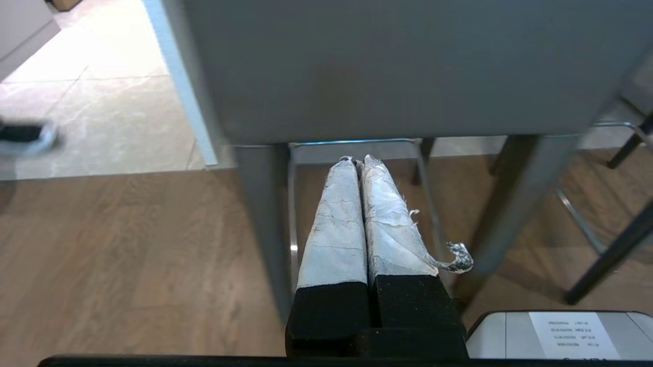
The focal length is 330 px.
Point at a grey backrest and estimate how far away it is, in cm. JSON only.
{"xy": [329, 69], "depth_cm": 26.7}
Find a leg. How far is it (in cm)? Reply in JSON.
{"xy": [536, 154], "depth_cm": 36.3}
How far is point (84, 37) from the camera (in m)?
1.740
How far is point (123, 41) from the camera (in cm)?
171.3
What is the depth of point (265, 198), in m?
0.389
